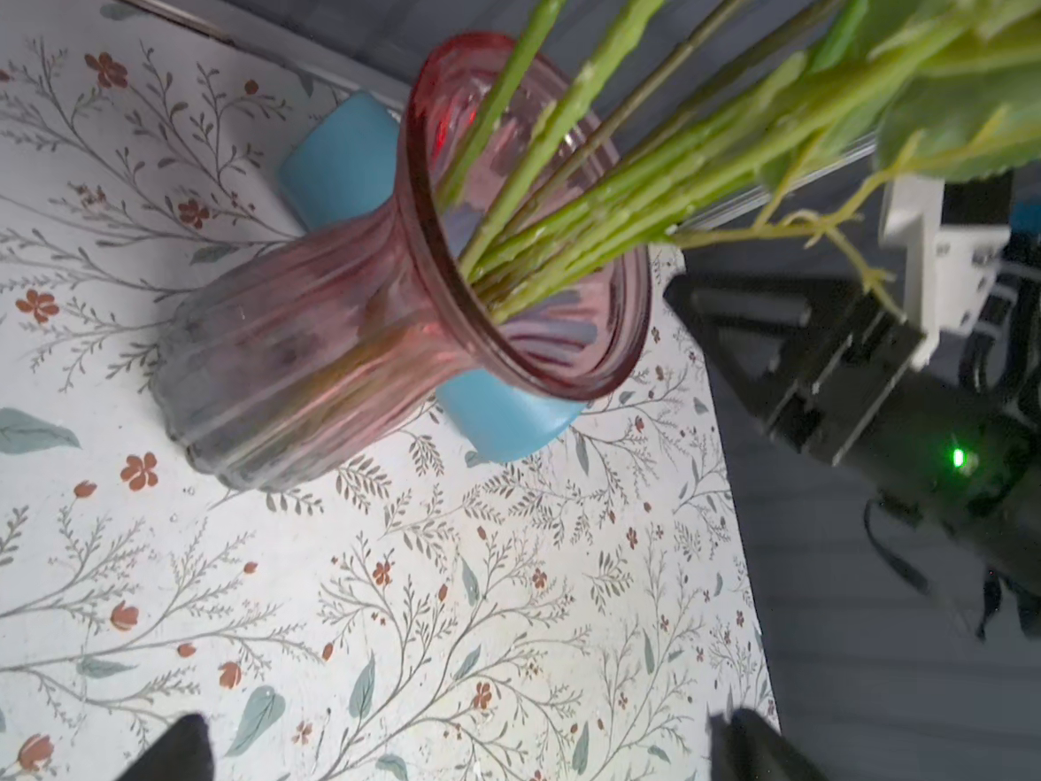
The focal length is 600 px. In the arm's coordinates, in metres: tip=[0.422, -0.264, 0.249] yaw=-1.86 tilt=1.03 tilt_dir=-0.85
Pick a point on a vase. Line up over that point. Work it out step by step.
Vase: pixel (307, 350)
Spot straight below the gripper: (110, 674)
Offset right in the picture ≈ 0.011 m
Offset up in the picture ≈ 0.098 m
Picture right, in the arm's axes = (cos(yaw), sin(yaw)) = (cos(-1.86), sin(-1.86)) = (-0.285, -0.958)
Picture up, in the arm's axes = (-sin(yaw), cos(yaw)) = (0.958, -0.285)
Move = offset right * picture right + offset up * picture up = 0.011 * (-0.285, -0.958) + 0.098 * (0.958, -0.285) = (0.091, -0.038) m
New position = tip + move = (0.422, -0.264) + (0.091, -0.038) = (0.513, -0.302) m
Distance to move = sqrt(0.091^2 + (-0.038)^2) = 0.099 m
Lined up to begin with (within 0.02 m)? 0.099 >= 0.02, so no
